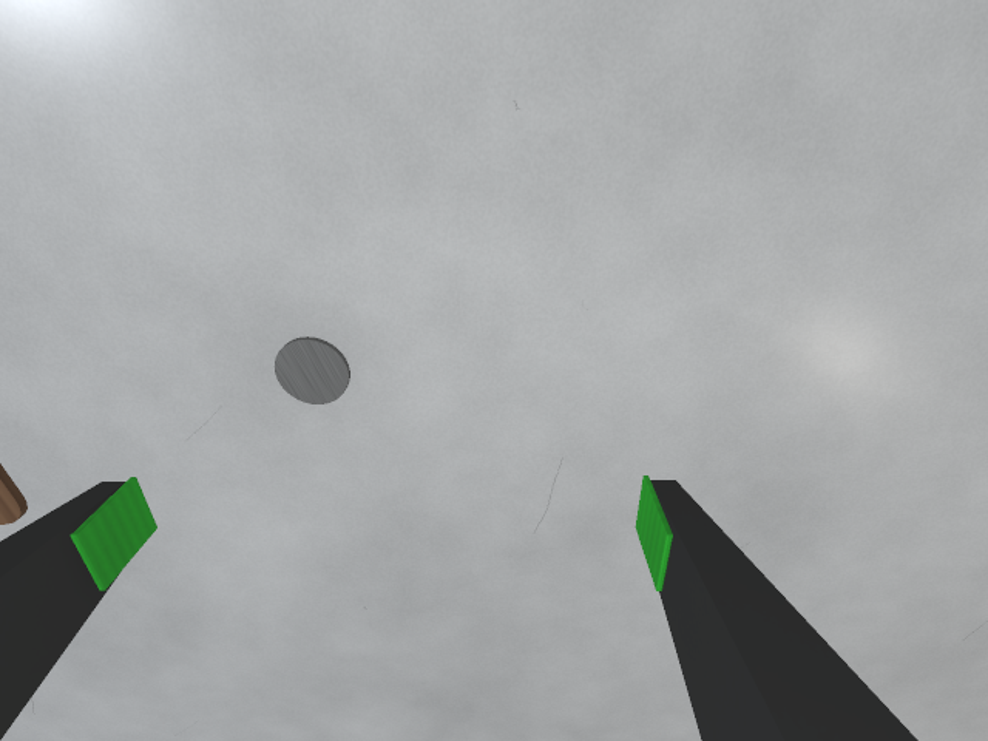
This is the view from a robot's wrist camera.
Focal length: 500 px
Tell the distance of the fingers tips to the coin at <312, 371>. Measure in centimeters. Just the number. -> 4.5
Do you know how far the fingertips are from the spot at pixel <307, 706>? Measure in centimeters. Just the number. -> 15.8
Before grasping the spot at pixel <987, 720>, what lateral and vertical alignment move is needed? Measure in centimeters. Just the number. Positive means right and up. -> +22.0, -14.6
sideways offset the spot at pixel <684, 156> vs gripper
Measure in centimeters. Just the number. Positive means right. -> +6.1
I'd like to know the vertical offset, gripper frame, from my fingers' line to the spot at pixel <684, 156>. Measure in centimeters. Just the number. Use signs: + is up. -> +6.4
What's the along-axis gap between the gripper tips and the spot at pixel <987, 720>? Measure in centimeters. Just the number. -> 3.9
